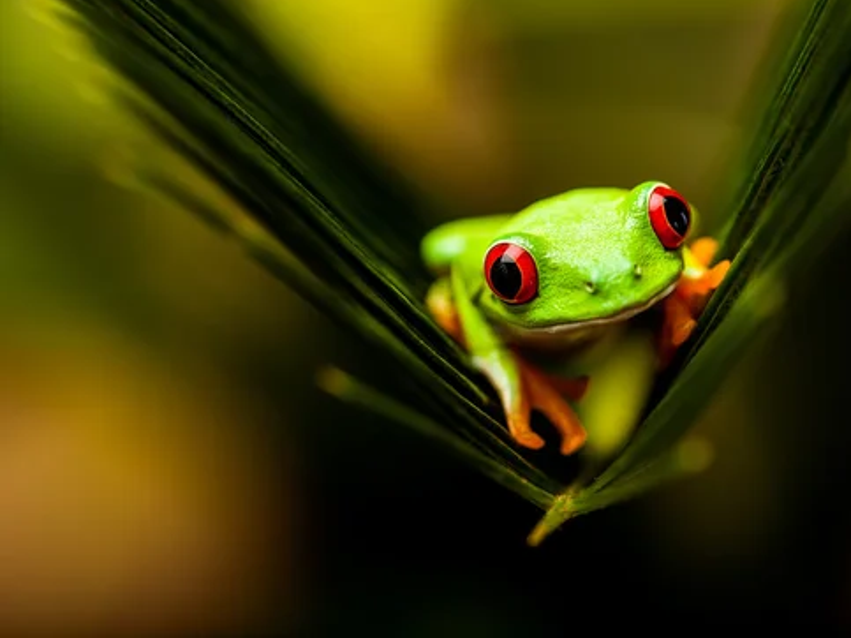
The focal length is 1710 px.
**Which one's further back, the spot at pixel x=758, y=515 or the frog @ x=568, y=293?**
My answer is the spot at pixel x=758, y=515.

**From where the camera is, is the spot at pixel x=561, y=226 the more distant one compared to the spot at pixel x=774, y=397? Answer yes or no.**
no

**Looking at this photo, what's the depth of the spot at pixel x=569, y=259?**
Depth: 0.159 metres.

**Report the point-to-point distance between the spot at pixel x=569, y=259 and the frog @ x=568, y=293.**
~0.003 metres

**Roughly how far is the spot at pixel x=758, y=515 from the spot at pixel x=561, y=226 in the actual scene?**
I'd say 0.050 metres.

